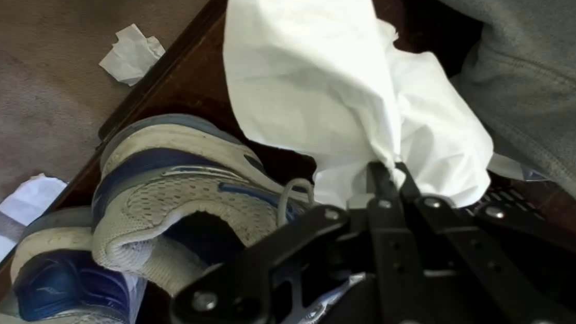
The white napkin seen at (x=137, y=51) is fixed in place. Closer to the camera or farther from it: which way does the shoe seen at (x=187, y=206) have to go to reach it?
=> Farther.
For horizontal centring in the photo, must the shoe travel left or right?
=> Right.
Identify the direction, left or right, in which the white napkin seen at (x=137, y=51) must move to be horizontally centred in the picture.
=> Right.
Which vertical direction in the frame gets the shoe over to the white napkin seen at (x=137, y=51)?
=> Up.
